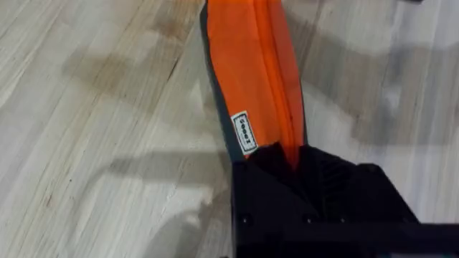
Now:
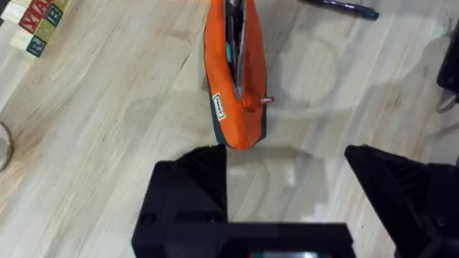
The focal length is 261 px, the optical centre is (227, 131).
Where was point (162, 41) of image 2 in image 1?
[136, 39]
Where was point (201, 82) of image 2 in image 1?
[205, 96]
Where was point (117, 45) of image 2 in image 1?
[64, 47]
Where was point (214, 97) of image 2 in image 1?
[236, 117]
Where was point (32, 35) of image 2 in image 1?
out of view
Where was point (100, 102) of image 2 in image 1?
[39, 139]
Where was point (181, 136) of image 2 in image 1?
[181, 183]
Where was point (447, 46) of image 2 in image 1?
out of view
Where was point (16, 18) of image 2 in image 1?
out of view
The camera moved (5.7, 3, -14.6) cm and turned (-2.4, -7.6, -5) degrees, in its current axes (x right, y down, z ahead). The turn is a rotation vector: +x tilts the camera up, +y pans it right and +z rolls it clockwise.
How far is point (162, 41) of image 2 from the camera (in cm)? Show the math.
Same point in image 1: (136, 39)
Lens distortion: small
Corrected for the turn = (136, 39) rotated by (2.4, 7.6, 5) degrees = (181, 24)
Parallax in x = 181 - 162 = 19 px
Pixels from centre = 181 - 227 = -46 px
Depth = (focal length · move right - pixels from centre · move ahead) / parallax = (261 · 5.7 - (-46) · (-14.6)) / 19 = (1487.7 - 671.6) / 19 = 816.1 / 19 = 43.0 cm
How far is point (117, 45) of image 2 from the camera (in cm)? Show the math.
Same point in image 1: (64, 47)
Lens distortion: small
Corrected for the turn = (64, 47) rotated by (2.4, 7.6, 5) degrees = (114, 29)
Parallax in y = 29 - 45 = -16 px
Pixels from centre = 29 - 131 = -102 px
Depth = (focal length · move down - pixels from centre · move ahead) / parallax = (261 · 3 - (-102) · (-14.6)) / (-16) = (783 - 1489.2) / (-16) = -706.2 / (-16) = 44.1 cm
